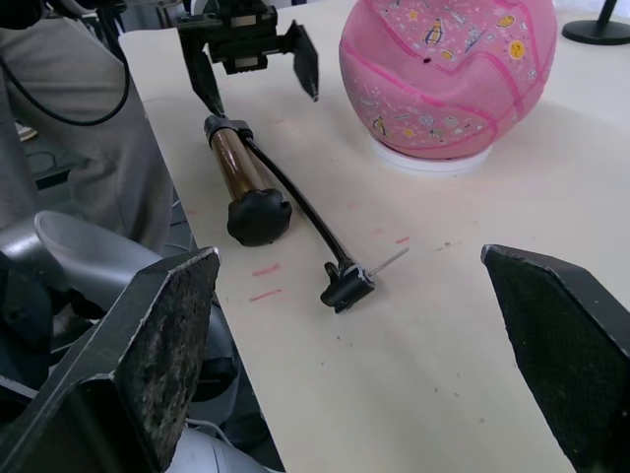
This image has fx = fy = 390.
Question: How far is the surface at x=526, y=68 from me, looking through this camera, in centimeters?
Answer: It's roughly 26.1 centimeters from the lens.

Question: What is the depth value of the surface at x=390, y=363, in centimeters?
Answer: Roughly 21.4 centimeters from the viewpoint.

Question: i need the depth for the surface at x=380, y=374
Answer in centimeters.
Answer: Close to 21.0 centimeters.

